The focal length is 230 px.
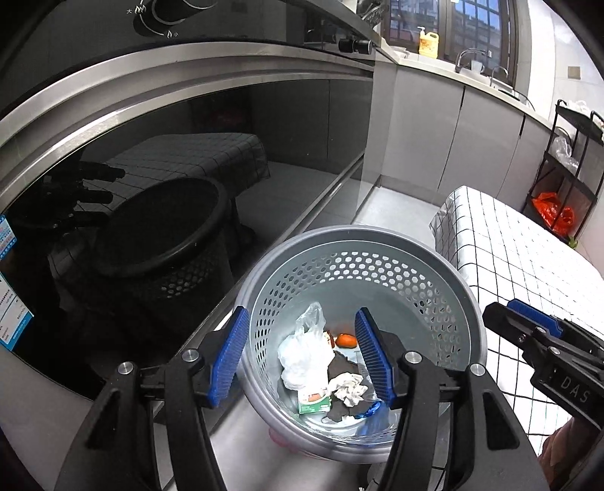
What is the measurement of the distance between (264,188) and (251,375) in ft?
0.753

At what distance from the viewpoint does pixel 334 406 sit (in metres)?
0.315

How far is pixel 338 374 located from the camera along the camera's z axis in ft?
1.166

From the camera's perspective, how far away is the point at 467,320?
0.204 metres

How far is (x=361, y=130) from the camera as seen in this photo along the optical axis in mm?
608

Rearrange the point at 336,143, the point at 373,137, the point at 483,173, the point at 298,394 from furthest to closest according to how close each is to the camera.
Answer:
the point at 483,173, the point at 373,137, the point at 336,143, the point at 298,394

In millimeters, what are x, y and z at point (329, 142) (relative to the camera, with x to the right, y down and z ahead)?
(55, -225, 433)

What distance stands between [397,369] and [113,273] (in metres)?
0.207

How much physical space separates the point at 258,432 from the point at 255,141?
19.91 inches

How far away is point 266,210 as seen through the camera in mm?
328

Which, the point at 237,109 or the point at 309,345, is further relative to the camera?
the point at 309,345

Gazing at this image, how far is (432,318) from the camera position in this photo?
0.884 ft

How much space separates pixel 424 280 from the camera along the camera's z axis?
278 mm

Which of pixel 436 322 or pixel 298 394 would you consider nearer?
pixel 436 322

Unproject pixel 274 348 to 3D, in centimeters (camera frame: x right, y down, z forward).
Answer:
(-3.9, 13.2, 30.1)

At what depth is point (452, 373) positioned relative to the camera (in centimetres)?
6.5

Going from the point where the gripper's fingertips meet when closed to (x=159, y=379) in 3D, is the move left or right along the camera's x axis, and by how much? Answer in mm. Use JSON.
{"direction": "left", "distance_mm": 52}

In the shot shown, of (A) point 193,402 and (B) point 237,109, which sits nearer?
(A) point 193,402

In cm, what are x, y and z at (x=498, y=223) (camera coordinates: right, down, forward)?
(42.3, -6.4, 36.4)

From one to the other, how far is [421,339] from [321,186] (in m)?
0.351

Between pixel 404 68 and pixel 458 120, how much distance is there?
366 millimetres

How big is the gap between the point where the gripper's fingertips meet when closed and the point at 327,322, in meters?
0.272

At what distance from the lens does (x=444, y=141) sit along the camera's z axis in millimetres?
927

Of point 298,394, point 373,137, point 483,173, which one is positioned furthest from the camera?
point 483,173

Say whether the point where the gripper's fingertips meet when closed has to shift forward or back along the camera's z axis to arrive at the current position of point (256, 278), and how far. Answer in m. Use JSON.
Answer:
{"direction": "forward", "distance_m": 0.101}

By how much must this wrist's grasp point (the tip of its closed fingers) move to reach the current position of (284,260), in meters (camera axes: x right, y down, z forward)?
(-0.021, -0.026, 0.137)

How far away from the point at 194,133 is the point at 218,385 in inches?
7.59
